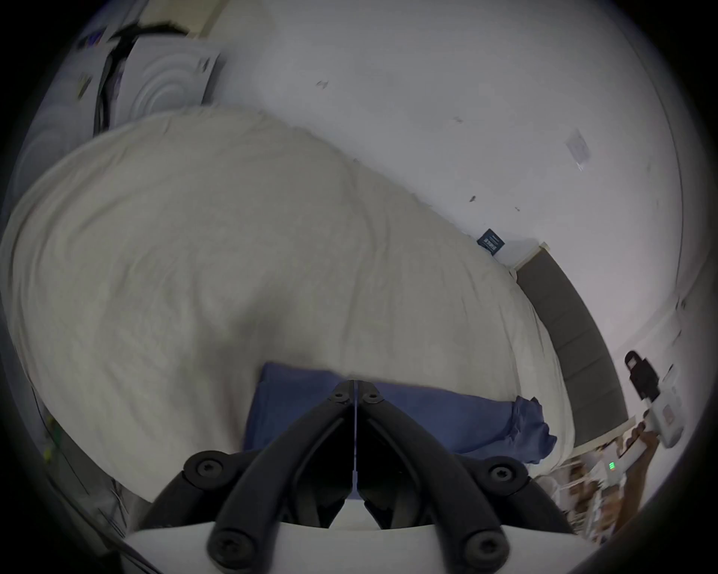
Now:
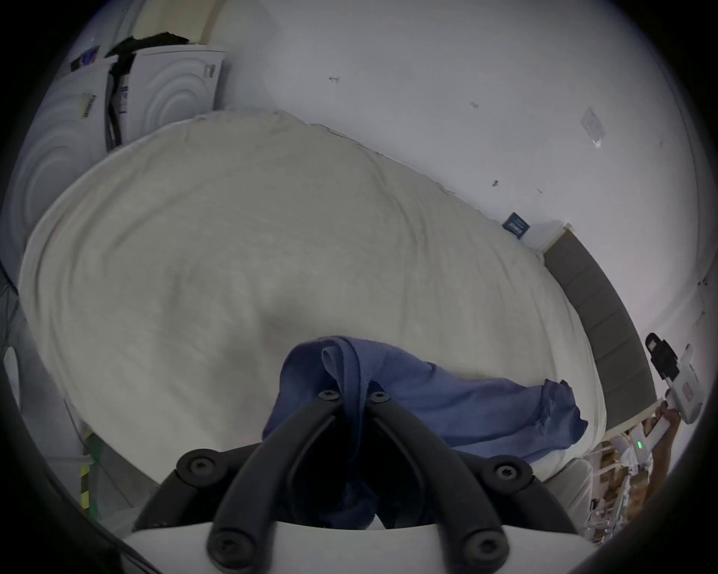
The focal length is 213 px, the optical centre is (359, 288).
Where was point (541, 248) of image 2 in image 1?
[514, 265]
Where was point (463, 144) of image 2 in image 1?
[443, 157]
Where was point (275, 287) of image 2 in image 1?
[217, 283]
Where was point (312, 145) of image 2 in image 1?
[288, 146]
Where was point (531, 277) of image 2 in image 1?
[501, 293]
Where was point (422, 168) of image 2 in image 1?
[400, 179]
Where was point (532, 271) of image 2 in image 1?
[502, 287]
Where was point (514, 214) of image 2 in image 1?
[490, 231]
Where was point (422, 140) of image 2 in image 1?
[402, 151]
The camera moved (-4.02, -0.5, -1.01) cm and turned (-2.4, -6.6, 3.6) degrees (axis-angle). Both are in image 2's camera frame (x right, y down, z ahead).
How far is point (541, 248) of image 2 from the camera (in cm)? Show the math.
In image 1: (514, 265)
Lens distortion: too large to triangulate
Estimated depth ≈ 107.7 cm
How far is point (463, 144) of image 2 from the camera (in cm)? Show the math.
In image 1: (443, 157)
Lens distortion: too large to triangulate
Estimated depth ≈ 82.3 cm
